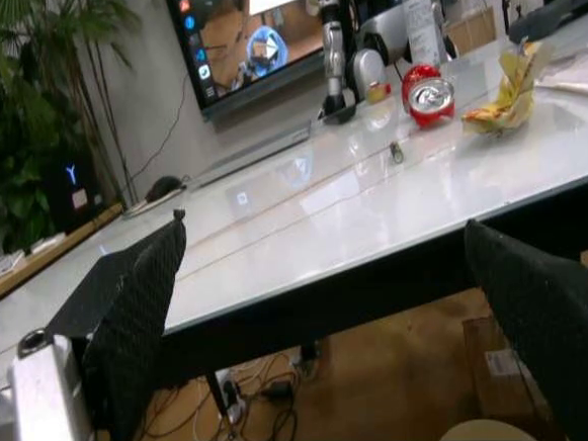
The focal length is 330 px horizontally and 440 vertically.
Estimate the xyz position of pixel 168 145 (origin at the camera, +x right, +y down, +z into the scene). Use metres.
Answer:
(-1.020, -0.457, 2.630)

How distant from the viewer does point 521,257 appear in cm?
9.4

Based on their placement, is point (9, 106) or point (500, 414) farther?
point (9, 106)

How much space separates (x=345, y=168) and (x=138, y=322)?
366mm

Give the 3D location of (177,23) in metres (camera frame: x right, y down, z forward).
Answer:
(-0.835, -1.053, 2.318)

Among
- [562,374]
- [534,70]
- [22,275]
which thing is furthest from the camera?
[22,275]

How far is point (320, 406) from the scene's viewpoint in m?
1.242

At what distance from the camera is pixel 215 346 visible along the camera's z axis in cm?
26.6

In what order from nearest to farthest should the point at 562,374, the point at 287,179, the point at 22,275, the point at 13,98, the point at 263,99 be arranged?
the point at 562,374 → the point at 287,179 → the point at 22,275 → the point at 13,98 → the point at 263,99

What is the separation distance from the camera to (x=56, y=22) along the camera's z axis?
83.73 inches

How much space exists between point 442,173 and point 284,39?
2.251 metres

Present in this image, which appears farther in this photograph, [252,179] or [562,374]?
[252,179]

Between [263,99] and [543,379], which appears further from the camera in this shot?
[263,99]

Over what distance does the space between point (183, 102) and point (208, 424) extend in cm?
184.5

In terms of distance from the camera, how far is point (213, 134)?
8.539ft

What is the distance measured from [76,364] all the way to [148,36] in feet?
9.136

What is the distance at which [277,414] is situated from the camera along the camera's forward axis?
1286mm

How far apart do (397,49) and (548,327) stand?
108.0cm

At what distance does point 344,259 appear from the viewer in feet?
0.793

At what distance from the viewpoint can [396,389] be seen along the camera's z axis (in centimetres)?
117.6

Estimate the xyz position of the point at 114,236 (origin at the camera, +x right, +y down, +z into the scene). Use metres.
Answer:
(-0.393, 0.026, 0.706)

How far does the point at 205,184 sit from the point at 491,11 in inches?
81.54

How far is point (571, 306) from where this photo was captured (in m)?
0.077
